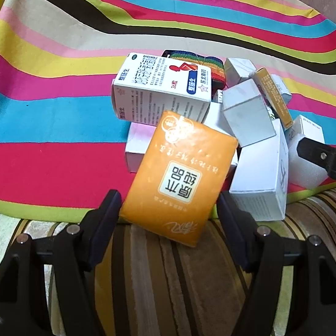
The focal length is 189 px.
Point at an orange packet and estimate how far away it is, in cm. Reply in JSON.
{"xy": [182, 179], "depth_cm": 10.8}
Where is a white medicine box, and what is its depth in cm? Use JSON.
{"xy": [163, 90], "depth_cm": 11.9}
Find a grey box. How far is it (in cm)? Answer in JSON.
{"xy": [249, 115], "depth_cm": 13.7}
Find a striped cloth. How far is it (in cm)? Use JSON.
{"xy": [50, 124], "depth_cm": 17.7}
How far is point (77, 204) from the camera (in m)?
0.140
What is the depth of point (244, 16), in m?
0.425
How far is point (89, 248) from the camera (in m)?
0.061
